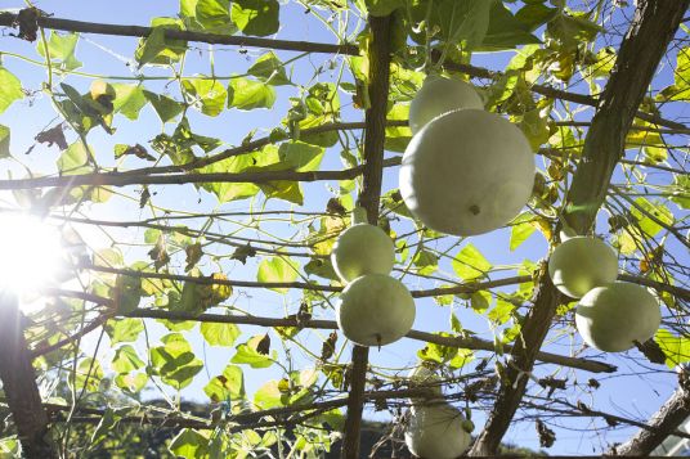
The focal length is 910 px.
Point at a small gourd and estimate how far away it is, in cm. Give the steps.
Pixel: (617, 316)
Opposite edges: (576, 323), (659, 310)
Size in pixels = √((659 - 576)² + (323 - 310)²) = 84 px
Actual size ≈ 15.9 cm
Depth = focal length × actual size / size in pixels = 910 × 15.9 / 84 = 172.2 cm
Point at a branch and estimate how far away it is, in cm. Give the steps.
Pixel: (334, 324)
Opposite edges: (129, 313), (612, 367)
Size in pixels = √((612 - 129)² + (367 - 313)²) = 486 px
Actual size ≈ 121.3 cm
Depth = focal length × actual size / size in pixels = 910 × 121.3 / 486 = 227.1 cm
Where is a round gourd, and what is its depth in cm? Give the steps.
Pixel: (467, 172)
Opposite edges: (400, 193), (531, 152)
Size in pixels = √((531 - 400)² + (193 - 152)²) = 137 px
Actual size ≈ 20.6 cm
Depth = focal length × actual size / size in pixels = 910 × 20.6 / 137 = 136.8 cm
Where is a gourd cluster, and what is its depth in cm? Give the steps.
Pixel: (370, 287)
Opposite edges: (355, 208), (382, 345)
Size in pixels = √((382 - 355)² + (345 - 208)²) = 140 px
Actual size ≈ 25.0 cm
Depth = focal length × actual size / size in pixels = 910 × 25.0 / 140 = 162.5 cm
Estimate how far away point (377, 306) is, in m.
1.61
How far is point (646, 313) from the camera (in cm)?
169.1
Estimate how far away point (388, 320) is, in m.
1.61
